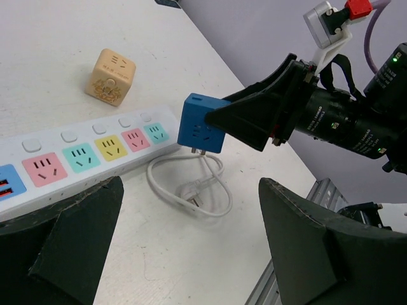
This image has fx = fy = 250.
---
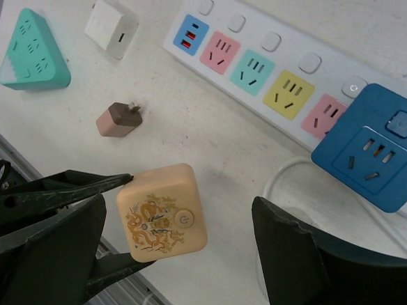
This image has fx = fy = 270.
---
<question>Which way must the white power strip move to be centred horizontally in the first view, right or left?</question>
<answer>right</answer>
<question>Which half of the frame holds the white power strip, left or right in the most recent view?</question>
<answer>right</answer>
